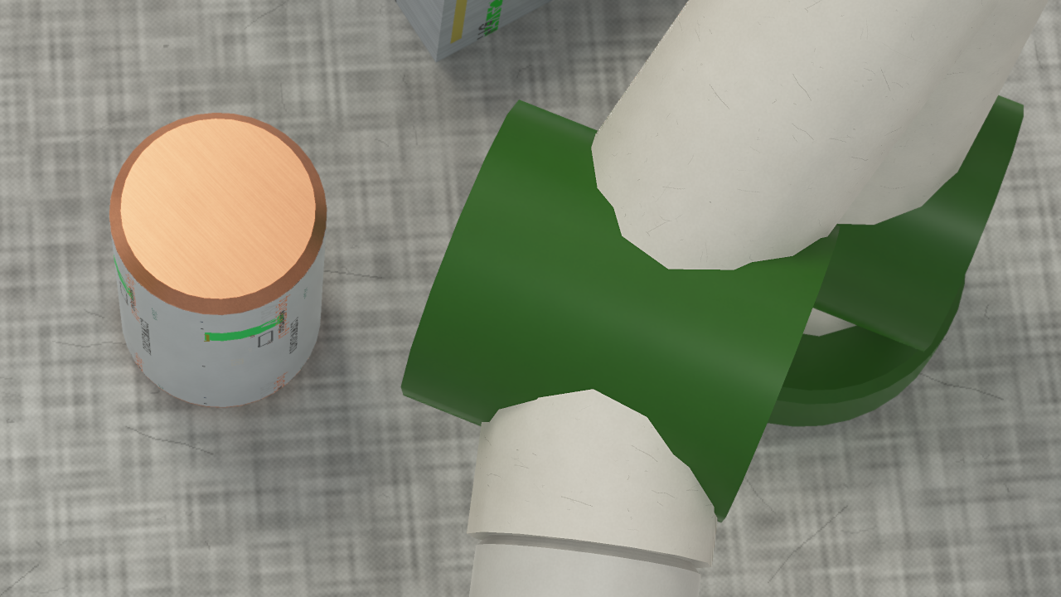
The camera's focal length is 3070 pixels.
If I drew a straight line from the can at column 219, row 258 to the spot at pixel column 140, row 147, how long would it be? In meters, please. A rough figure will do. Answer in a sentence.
The estimated distance from the spot at pixel column 140, row 147 to the can at column 219, row 258 is 0.05 meters.

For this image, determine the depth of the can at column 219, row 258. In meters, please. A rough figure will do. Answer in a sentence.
From where the picture was taken, the can at column 219, row 258 is about 1.04 meters away.

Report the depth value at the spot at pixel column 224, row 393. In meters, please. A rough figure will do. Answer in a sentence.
The z-distance from the camera to the spot at pixel column 224, row 393 is 1.12 meters.

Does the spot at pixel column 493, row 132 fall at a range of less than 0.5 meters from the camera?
no

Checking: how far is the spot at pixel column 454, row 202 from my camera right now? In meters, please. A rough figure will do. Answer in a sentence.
Seen from the camera, the spot at pixel column 454, row 202 lies at a depth of 1.17 meters.

